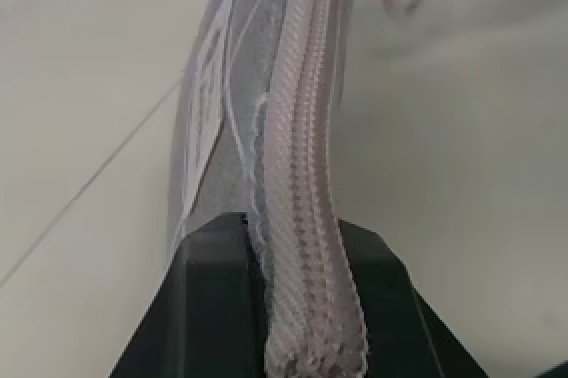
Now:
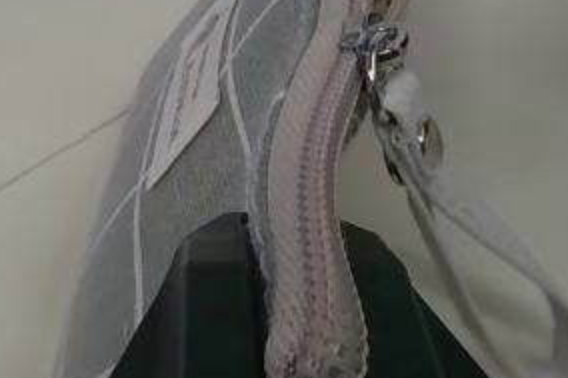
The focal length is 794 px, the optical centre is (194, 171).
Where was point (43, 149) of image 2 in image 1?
[22, 237]
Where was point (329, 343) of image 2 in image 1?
on the gripper
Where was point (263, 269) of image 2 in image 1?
on the gripper
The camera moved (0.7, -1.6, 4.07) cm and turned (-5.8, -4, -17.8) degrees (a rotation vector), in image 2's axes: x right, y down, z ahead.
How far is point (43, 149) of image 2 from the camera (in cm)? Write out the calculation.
Same point in image 1: (22, 237)
Lens distortion: small
Corrected for the turn = (22, 237) rotated by (5.8, 4, 17.8) degrees = (79, 111)
Parallax in y = 111 - 149 = -38 px
Pixels from centre = 111 - 171 = -60 px
Depth = (focal length * move down - pixels from centre * move ahead) / parallax = (794 * (-1.6) - (-60) * 4.07) / (-38) = (-1270.4 - (-244.2)) / (-38) = -1026.2 / (-38) = 27.0 cm
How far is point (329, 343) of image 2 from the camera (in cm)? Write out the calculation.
Same point in image 1: it moves with the camera, so can't triangulate
Depth by eye ≈ 6.4 cm
